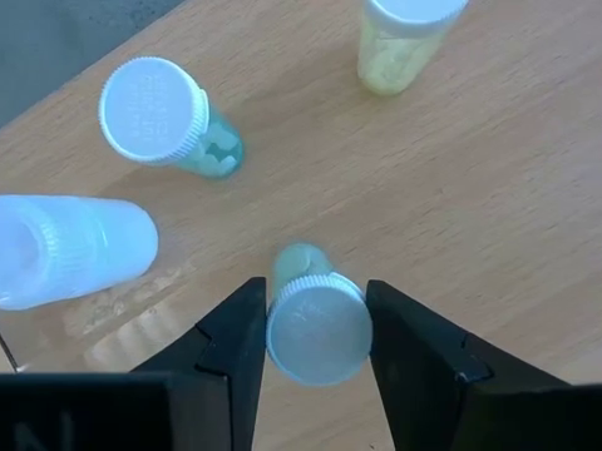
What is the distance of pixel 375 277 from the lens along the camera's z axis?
6.18 inches

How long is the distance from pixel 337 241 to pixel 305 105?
0.05m

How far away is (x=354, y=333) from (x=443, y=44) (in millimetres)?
115

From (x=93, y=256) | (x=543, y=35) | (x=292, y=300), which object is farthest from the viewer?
(x=543, y=35)

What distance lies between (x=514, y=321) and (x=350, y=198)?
7.6cm

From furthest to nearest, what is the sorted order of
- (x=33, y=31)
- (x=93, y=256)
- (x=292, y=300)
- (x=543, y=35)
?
(x=33, y=31)
(x=543, y=35)
(x=93, y=256)
(x=292, y=300)

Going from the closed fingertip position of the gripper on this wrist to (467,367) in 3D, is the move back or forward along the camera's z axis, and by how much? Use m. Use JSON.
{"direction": "back", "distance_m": 0.049}

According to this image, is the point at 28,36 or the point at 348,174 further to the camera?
the point at 28,36

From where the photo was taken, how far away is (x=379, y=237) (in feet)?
0.51

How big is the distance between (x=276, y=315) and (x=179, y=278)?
7.9 centimetres

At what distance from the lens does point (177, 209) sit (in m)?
0.16

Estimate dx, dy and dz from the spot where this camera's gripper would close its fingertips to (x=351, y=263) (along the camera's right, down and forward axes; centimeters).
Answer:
(1.4, -0.5, 4.8)

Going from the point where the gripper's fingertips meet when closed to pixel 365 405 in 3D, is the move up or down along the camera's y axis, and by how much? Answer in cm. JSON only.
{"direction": "down", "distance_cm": 5.0}

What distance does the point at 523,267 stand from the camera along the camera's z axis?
0.501 feet

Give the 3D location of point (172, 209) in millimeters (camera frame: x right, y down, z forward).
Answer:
(-52, -6, 163)

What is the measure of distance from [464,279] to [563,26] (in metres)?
0.10

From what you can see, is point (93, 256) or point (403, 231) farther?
point (403, 231)

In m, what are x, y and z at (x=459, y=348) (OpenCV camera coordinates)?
(0.026, 0.020, 0.067)

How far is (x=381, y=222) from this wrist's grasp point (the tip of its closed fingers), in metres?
0.06

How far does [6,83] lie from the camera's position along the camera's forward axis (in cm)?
118.0

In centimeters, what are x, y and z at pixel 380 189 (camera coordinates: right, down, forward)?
(3.0, -1.4, 15.6)

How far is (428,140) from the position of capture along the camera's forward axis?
0.15 meters

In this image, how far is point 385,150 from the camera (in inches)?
6.12

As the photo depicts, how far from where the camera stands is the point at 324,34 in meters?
0.16

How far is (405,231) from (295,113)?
62 millimetres

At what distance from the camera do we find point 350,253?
157 mm
